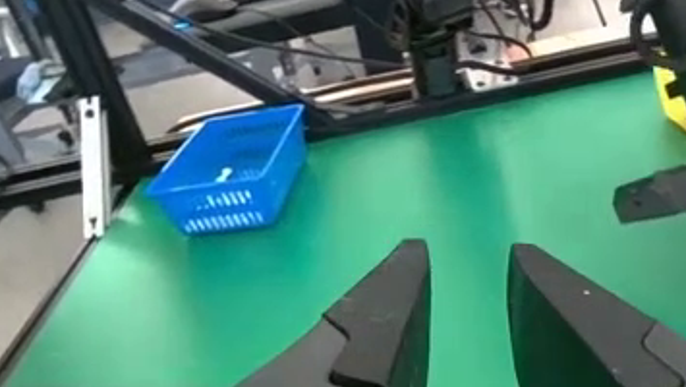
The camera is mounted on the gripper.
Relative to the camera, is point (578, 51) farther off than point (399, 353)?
yes
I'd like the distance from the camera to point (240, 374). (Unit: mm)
418 millimetres, roughly.
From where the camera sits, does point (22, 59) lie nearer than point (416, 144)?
no
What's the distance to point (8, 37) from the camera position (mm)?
I'd say 3042 millimetres.
